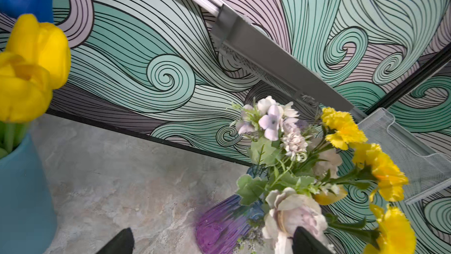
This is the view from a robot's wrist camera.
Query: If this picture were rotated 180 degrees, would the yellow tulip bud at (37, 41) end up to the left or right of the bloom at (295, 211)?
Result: Right
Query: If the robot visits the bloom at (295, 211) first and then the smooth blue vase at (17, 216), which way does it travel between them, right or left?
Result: Left
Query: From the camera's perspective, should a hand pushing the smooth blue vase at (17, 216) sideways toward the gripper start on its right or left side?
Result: Left
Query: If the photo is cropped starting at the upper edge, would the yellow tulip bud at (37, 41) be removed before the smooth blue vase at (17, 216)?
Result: Yes
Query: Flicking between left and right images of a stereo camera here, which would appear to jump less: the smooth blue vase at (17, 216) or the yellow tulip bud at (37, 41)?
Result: The smooth blue vase
